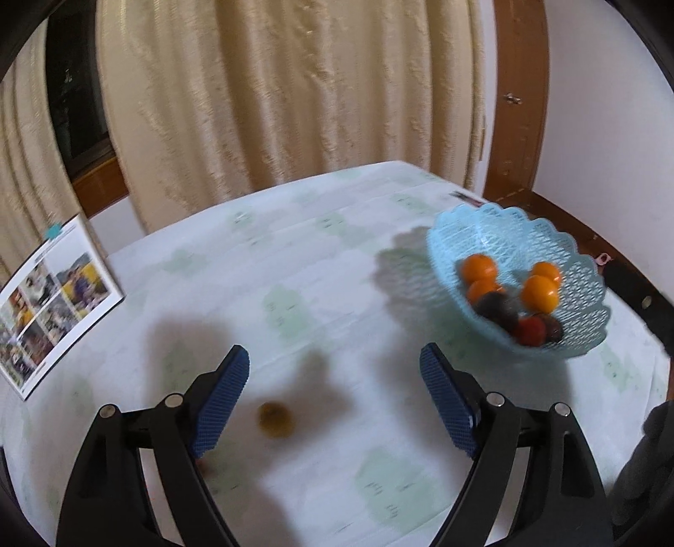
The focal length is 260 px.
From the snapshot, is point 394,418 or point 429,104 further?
point 429,104

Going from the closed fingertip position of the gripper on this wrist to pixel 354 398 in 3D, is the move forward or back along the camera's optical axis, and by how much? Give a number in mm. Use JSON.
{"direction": "forward", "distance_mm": 50}

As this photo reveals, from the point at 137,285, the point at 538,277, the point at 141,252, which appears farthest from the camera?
the point at 141,252

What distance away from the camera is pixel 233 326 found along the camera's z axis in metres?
0.240

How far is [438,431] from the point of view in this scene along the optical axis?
0.152m

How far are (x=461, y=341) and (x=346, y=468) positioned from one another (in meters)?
0.143

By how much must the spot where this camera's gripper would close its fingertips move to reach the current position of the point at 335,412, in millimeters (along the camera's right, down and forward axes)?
(2, 65, 42)

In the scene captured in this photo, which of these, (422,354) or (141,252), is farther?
(141,252)

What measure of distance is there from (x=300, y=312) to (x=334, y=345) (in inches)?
1.97

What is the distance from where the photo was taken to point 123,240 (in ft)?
1.816

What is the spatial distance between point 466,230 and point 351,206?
18.4cm

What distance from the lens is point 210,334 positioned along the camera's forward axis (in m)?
0.233

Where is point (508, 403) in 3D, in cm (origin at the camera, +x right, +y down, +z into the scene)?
(5.7, 4.2, 6.3)

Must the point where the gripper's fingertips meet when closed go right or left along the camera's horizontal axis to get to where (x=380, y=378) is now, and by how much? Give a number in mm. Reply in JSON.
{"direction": "right", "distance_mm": 36}

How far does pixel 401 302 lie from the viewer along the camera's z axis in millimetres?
246

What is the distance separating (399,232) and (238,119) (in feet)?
1.694

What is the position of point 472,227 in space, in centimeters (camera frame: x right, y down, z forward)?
(16.7, -6.0, 27.7)

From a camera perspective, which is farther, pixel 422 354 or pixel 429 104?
pixel 429 104

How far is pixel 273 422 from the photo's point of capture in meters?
0.152

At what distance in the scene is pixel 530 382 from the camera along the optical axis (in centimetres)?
16.3

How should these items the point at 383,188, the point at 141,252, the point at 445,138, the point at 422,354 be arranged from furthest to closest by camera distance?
1. the point at 445,138
2. the point at 383,188
3. the point at 141,252
4. the point at 422,354

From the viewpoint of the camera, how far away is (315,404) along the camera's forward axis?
17.9cm

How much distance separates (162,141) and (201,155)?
12.3cm

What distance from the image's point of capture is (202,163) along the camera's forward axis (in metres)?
0.477

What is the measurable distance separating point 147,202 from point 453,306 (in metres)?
0.643

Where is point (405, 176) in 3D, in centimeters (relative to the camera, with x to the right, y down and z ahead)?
(14.2, -20.0, 47.5)

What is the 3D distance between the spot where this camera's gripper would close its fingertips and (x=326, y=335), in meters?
0.097
